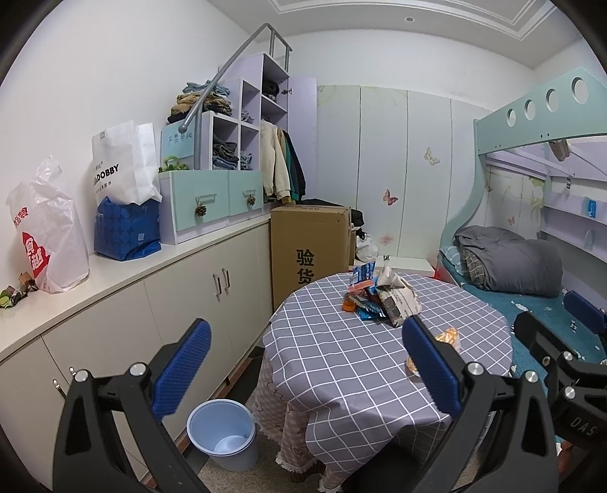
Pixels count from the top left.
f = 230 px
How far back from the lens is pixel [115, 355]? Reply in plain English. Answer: From where the picture was taken, pixel [115, 355] is about 45.1 cm away.
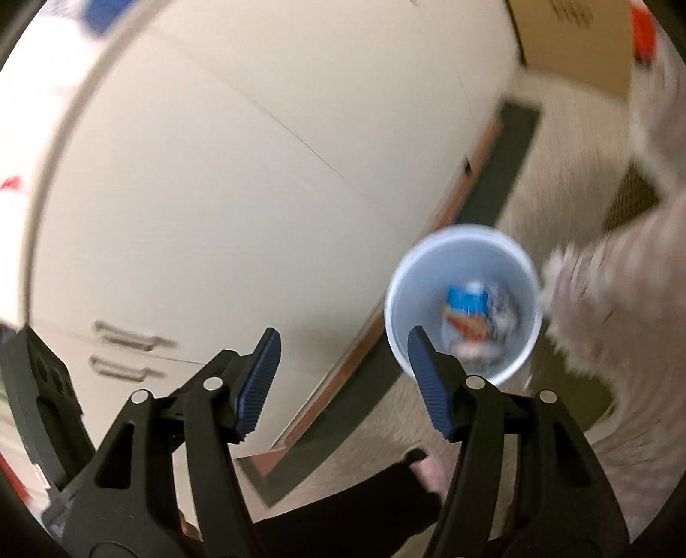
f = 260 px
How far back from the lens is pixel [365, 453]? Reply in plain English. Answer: From where the picture was taken, pixel [365, 453] is about 58.9 cm away.
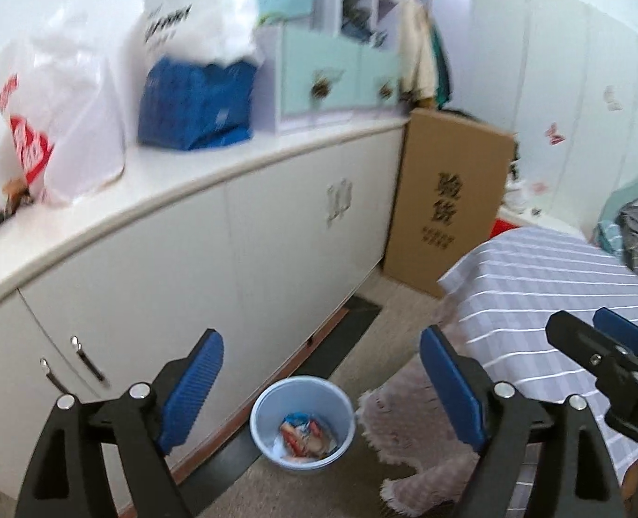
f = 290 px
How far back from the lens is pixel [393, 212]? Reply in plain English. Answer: From where the picture was taken, pixel [393, 212] is about 133.4 cm away.
